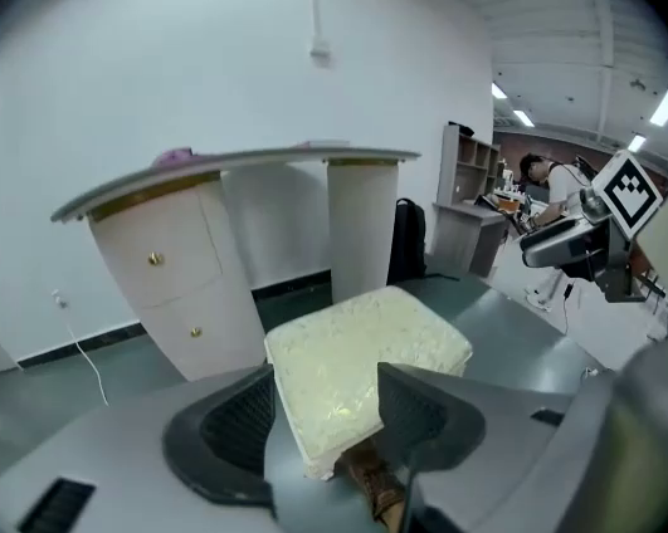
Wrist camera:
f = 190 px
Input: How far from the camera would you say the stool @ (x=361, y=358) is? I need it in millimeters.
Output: 313
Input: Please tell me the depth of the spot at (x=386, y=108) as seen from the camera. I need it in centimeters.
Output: 91.9
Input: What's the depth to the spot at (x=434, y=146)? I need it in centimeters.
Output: 118.2
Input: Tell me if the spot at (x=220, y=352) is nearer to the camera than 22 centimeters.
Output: no
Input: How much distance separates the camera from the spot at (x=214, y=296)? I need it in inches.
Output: 18.1
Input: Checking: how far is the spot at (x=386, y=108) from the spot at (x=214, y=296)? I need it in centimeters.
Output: 128.0
